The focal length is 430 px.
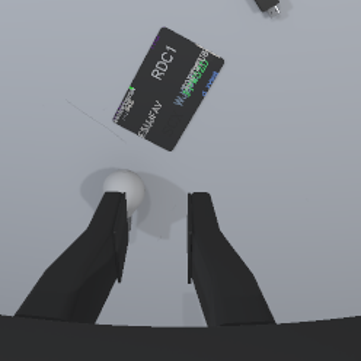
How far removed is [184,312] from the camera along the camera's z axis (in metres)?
0.428

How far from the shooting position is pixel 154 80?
32.0cm

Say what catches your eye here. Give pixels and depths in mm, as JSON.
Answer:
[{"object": "bulb", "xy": [127, 185], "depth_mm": 330}, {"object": "card", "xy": [168, 89], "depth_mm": 323}]

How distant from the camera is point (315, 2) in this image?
288 millimetres

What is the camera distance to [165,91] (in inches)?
12.73
